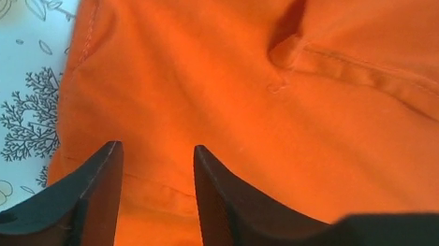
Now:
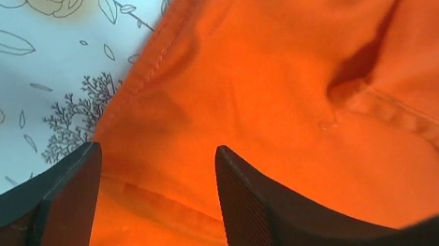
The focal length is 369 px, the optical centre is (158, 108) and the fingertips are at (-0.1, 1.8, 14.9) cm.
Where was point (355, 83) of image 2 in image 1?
[289, 40]
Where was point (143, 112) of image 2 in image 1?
[89, 100]
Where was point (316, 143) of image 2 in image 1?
[270, 108]
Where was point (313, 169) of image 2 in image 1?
[276, 138]
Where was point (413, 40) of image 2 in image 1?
out of view
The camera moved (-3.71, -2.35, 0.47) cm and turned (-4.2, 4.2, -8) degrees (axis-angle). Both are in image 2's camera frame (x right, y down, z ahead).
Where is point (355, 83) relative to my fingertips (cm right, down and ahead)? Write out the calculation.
Match in image 1: (289, 40)
Lens distortion: small
Corrected for the turn = (289, 40) rotated by (4.2, -4.2, 8) degrees = (271, 31)
Shift in x = 271 − 355 = -84 px
Pixels from centre = 271 − 158 = 113 px
Depth = (focal length × move right − pixels from centre × move ahead) ÷ shift = (369 × (-3.71) − 113 × 0.47) ÷ (-84) = (-1368.99 − 53.11) ÷ (-84) = -1422.1 ÷ (-84) = 16.9 cm
Right of the camera = (x − centre x) × depth ÷ focal length = (355 − 158) × 16.9 ÷ 369 = 9.0 cm
Down from the camera = (y − centre y) × depth ÷ focal length = (83 − 108) × 16.9 ÷ 369 = -1.1 cm
From the fingertips = (right, down, depth) − fingertips = (9.0, -1.1, 16.9) − (-0.1, 1.8, 14.9) = (9.1, -2.9, 2.0) cm
Between the fingers? no
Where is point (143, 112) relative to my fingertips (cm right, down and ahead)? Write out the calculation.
Match in image 1: (89, 100)
Lens distortion: small
Corrected for the turn = (89, 100) rotated by (4.2, -4.2, 8) degrees = (64, 61)
Shift in x = 64 − 143 = -79 px
Pixels from centre = 64 − 158 = -94 px
Depth = (focal length × move right − pixels from centre × move ahead) ÷ shift = (369 × (-3.71) − (-94) × 0.47) ÷ (-79) = (-1368.99 − (-44.18)) ÷ (-79) = -1324.81 ÷ (-79) = 16.8 cm
Right of the camera = (x − centre x) × depth ÷ focal length = (143 − 158) × 16.8 ÷ 369 = -0.7 cm
Down from the camera = (y − centre y) × depth ÷ focal length = (112 − 108) × 16.8 ÷ 369 = 0.2 cm
From the fingertips = (right, down, depth) − fingertips = (-0.7, 0.2, 16.8) − (-0.1, 1.8, 14.9) = (-0.6, -1.6, 1.9) cm
Between the fingers? no
